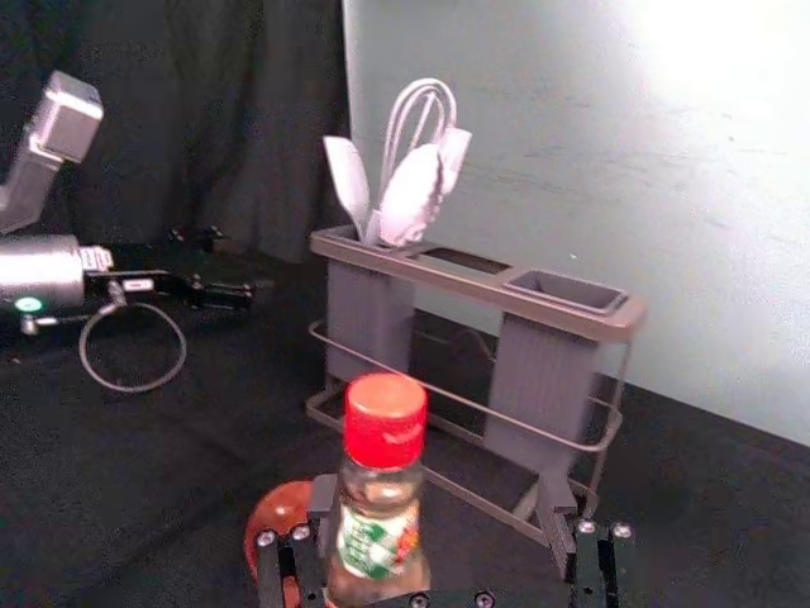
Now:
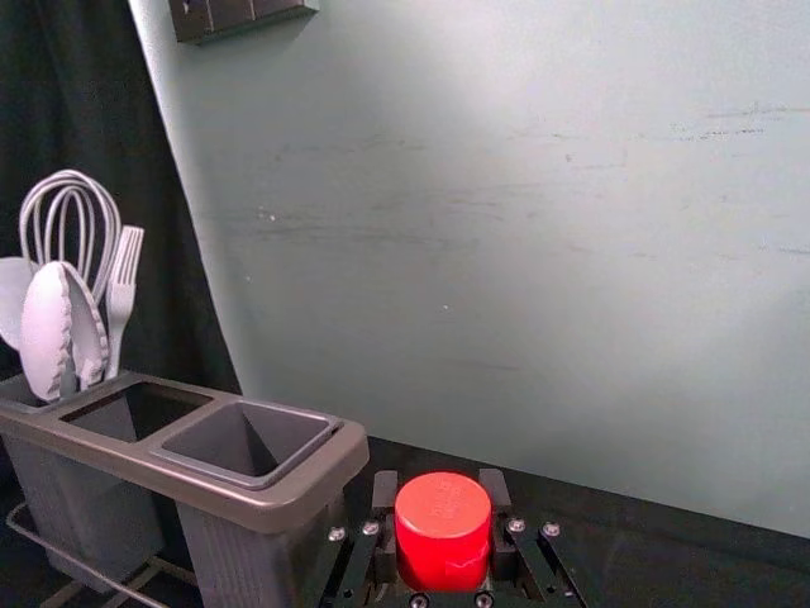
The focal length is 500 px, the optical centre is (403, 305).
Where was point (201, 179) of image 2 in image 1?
[359, 101]
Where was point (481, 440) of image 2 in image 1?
hidden
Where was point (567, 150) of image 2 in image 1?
[733, 130]
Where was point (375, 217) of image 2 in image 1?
[524, 163]
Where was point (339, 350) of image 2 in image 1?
hidden
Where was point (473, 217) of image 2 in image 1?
[622, 178]
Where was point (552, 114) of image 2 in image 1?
[727, 95]
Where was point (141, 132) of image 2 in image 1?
[321, 49]
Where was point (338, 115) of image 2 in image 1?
[512, 63]
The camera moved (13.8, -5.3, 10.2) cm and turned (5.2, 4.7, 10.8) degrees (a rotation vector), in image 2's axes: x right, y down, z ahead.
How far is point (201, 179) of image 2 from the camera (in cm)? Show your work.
In image 1: (359, 101)
Lens distortion: small
With the camera's turn undone = (359, 101) rotated by (-5.2, -4.7, -10.8) degrees = (287, 165)
Disparity in x = 287 − 201 = 86 px
Pixels from centre = 287 − 403 = -116 px
Depth = (focal length × move right − pixels from centre × move ahead) ÷ disparity = (500 × 13.8 − (-116) × 10.2) ÷ 86 = (6900 − (-1183.2)) ÷ 86 = 8083.2 ÷ 86 = 94.0 cm
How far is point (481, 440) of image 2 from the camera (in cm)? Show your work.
In image 1: hidden, so can't triangulate
Depth by eye ≈ 82.0 cm
